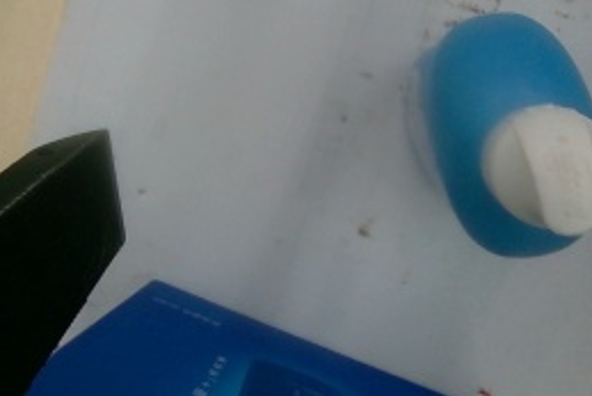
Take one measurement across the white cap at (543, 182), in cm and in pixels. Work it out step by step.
Actual span ≈ 3.2 cm
Opposite edges: (529, 223), (568, 111)
Span in the image = √((568 - 529)² + (223 - 111)²) = 119 px
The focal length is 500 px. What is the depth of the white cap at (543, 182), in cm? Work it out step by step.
Distance from the camera = focal length × actual span / span in the image = 500 × 3.2 / 119 = 13.4 cm
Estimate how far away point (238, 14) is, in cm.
33.2
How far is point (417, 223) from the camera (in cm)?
32.5
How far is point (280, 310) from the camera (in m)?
0.339
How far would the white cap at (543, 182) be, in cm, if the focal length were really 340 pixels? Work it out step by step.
Distance from the camera = focal length × actual span / span in the image = 340 × 3.2 / 119 = 9.1 cm
